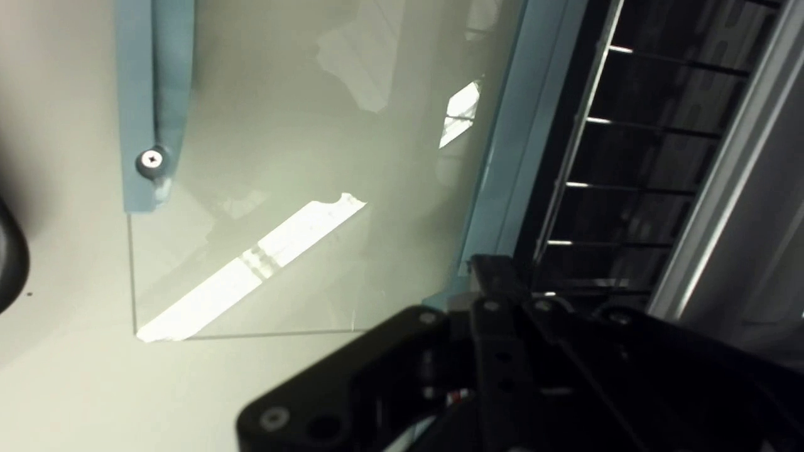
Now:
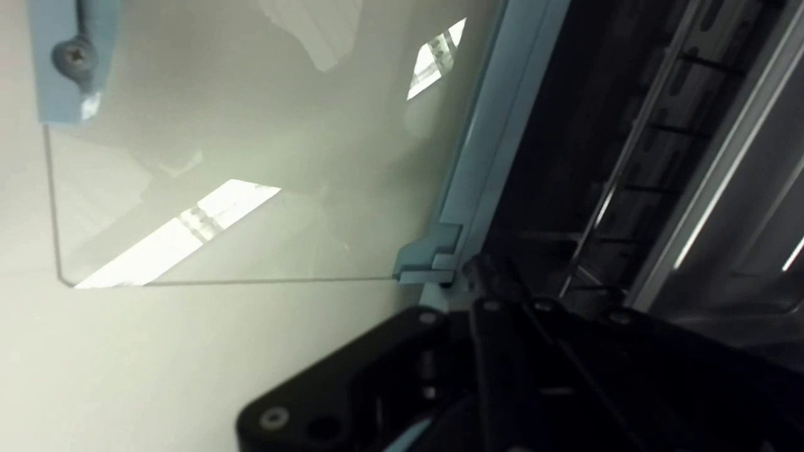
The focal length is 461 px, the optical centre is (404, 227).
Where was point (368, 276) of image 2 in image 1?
hidden
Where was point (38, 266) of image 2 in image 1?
[118, 320]
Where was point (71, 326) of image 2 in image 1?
[144, 370]
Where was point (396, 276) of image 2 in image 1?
hidden
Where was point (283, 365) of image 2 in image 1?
hidden
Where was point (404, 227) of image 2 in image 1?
[432, 276]
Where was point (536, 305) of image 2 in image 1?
on the gripper
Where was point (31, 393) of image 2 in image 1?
[111, 428]
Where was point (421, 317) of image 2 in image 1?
on the gripper
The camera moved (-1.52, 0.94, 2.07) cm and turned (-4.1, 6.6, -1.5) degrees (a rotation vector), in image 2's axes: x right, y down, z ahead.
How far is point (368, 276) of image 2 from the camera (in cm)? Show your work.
In image 1: hidden, so can't triangulate
Depth ~ 25.1 cm
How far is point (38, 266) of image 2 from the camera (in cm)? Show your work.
In image 1: (118, 320)
Lens distortion: small
With the camera's turn undone = (118, 320) rotated by (4.1, -6.6, 1.5) degrees = (40, 284)
Shift in y = 284 - 266 = 18 px
Pixels from centre = 284 - 227 = 57 px
Depth = (focal length * move down - pixels from centre * move ahead) / shift = (461 * 0.94 - 57 * 2.07) / 18 = (433.34 - 117.99) / 18 = 315.35 / 18 = 17.5 cm
